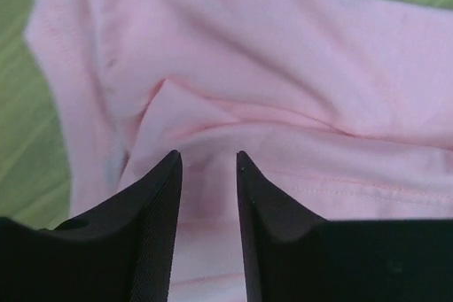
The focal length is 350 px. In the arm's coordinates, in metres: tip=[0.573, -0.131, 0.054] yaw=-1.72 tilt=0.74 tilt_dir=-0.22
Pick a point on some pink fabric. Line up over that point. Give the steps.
Pink fabric: at (290, 58)
Going straight down, the gripper lands at: (206, 142)
Error right in the image ≈ 0.042 m
Error up in the image ≈ 0.040 m
Image right, in the arm's axes = (cos(yaw), sin(yaw)) = (cos(-1.72), sin(-1.72)) = (-0.149, -0.989)
Image up, in the arm's axes = (-sin(yaw), cos(yaw)) = (0.989, -0.149)
Move = error right × image right + error up × image up = 0.042 × (-0.149, -0.989) + 0.040 × (0.989, -0.149) = (0.033, -0.047) m
Goal = tip + move = (0.573, -0.131) + (0.033, -0.047) = (0.606, -0.178) m
Length of the move = √(0.033² + (-0.047)²) = 0.057 m
Lined up already (within 0.02 m)? 0.057 ≥ 0.02, so no
